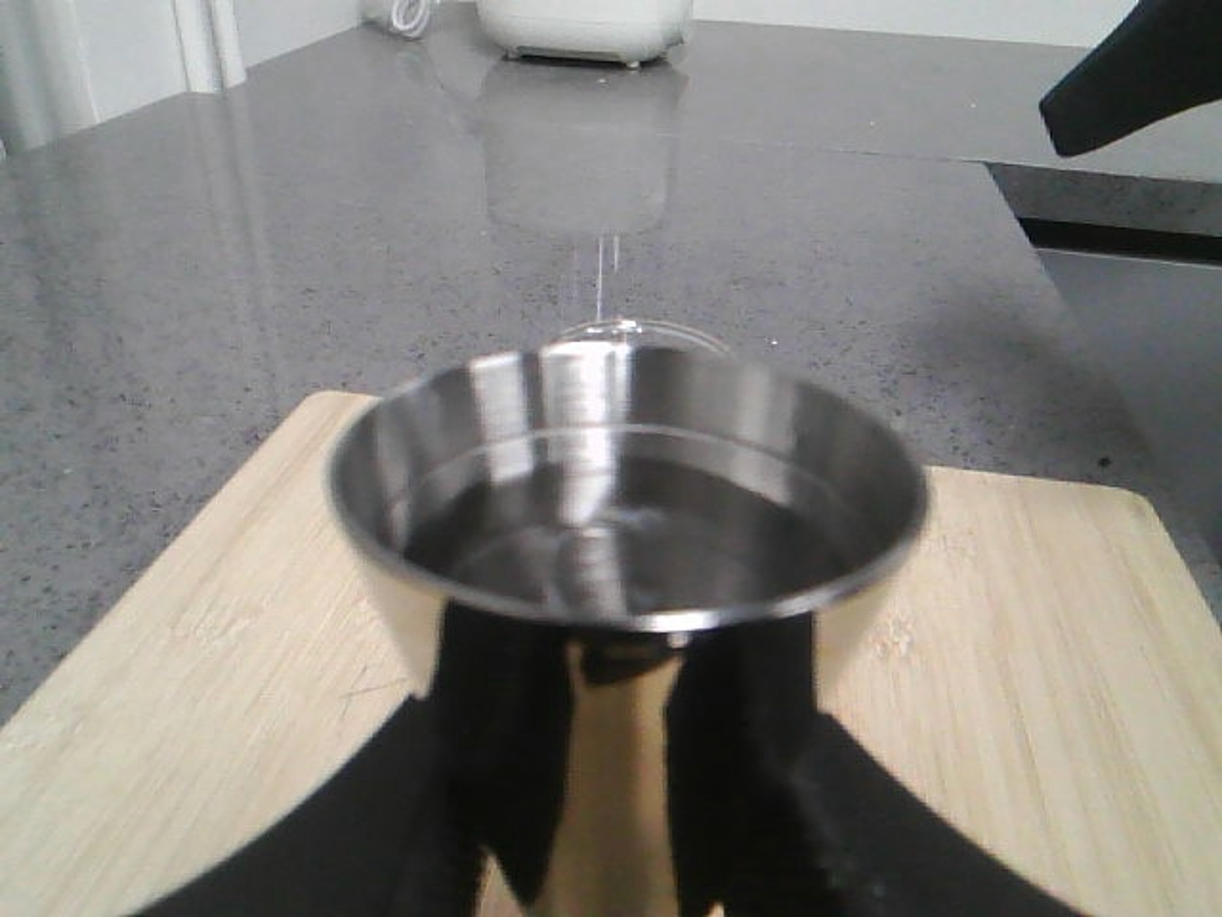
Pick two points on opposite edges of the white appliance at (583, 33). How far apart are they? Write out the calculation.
Physical span ≈ 19.9 cm
Edge pixels: (487, 33), (688, 33)
Span in pixels = 688 - 487 = 201 px
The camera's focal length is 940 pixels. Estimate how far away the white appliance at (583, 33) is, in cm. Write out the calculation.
Distance = focal length × physical span / span in pixels = 940 × 19.9 / 201 = 93.1 cm
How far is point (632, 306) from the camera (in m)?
0.448
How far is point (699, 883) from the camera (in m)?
0.081
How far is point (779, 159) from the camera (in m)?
0.688
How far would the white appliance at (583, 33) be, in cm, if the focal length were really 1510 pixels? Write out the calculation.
Distance = focal length × physical span / span in pixels = 1510 × 19.9 / 201 = 149.5 cm
